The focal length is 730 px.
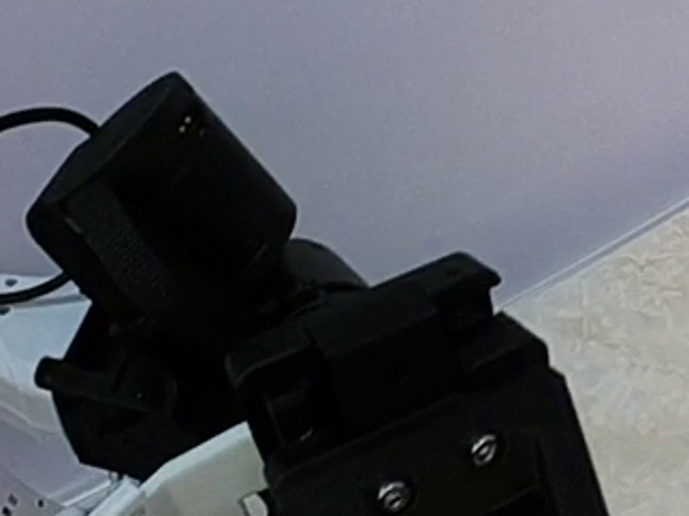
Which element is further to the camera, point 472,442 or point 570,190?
point 570,190

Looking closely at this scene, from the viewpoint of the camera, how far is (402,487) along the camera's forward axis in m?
0.14

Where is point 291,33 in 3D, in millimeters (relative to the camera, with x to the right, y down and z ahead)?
(-42, -177, 553)

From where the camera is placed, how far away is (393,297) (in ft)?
0.52

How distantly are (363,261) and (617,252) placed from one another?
0.24 metres

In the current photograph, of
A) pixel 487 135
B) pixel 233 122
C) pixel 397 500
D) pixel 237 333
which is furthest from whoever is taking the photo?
pixel 487 135

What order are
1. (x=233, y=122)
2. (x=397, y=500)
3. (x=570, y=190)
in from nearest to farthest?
1. (x=397, y=500)
2. (x=233, y=122)
3. (x=570, y=190)

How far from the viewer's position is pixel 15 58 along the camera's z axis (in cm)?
51.0

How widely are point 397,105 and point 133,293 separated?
433 mm

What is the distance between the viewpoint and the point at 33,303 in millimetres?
284

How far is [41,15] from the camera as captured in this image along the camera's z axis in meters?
0.50

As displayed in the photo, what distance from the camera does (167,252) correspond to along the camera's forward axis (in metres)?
0.21

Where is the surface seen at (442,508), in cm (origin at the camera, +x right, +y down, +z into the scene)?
(2.0, 5.0, 13.9)

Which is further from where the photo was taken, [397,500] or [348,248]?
[348,248]

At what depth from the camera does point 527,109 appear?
636mm

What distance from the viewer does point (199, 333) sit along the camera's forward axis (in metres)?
0.22

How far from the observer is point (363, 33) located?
22.30 inches

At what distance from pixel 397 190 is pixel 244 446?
0.49 m

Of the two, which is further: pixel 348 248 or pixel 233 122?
pixel 348 248

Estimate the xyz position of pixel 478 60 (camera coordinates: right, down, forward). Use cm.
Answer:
(11.4, -16.9, 60.0)

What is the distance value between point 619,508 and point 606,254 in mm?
311

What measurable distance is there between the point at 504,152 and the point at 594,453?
0.924 ft

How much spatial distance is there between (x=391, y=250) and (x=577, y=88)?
0.756 ft
